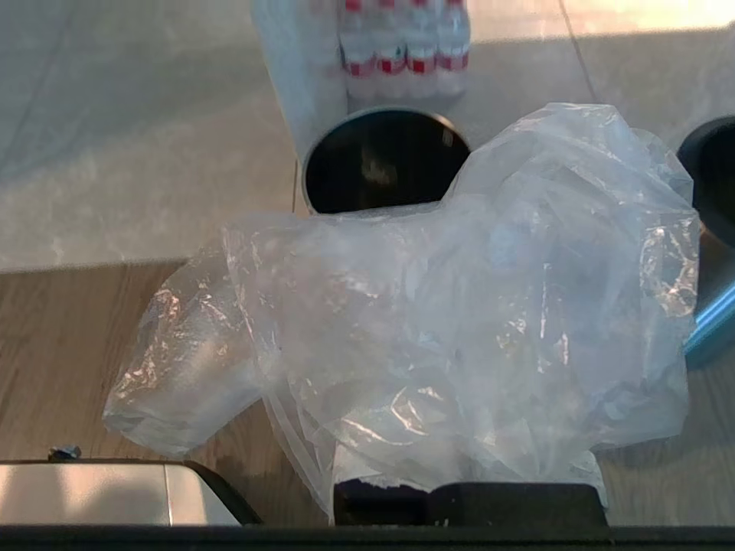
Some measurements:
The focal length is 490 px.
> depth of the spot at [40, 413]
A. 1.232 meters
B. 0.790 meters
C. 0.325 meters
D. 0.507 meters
B
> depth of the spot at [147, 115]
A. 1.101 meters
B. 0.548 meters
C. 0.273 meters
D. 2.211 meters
A
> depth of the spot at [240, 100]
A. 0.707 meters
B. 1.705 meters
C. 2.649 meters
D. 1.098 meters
D
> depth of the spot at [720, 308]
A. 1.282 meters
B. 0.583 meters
B
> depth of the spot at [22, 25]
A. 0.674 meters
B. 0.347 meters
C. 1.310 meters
C
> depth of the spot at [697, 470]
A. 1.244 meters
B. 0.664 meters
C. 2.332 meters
B
